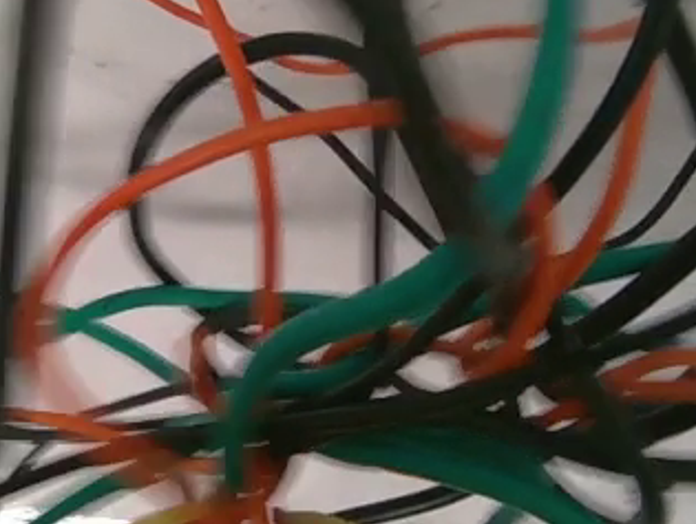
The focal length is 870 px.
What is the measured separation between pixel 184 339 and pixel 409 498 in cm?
5.0

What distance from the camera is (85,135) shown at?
16.1 centimetres

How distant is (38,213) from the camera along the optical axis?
0.541 ft

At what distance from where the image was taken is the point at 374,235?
6.09 inches

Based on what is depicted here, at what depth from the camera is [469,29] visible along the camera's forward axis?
0.481 feet

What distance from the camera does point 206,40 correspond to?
0.154 meters

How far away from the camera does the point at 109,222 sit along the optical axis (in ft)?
0.534

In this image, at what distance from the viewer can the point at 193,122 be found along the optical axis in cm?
15.7

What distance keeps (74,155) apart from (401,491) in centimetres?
8.7

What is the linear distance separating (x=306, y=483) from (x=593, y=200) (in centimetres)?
7.2

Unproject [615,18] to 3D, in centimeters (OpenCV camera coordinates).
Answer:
(4.2, -3.9, 14.3)

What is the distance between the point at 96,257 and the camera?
0.540 feet

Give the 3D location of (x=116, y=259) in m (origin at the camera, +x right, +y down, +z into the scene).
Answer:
(-0.045, 0.000, 0.164)

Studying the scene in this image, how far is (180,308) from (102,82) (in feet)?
0.148

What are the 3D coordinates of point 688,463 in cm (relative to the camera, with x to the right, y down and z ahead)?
(5.5, 3.3, 15.2)

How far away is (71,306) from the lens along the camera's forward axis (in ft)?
0.548
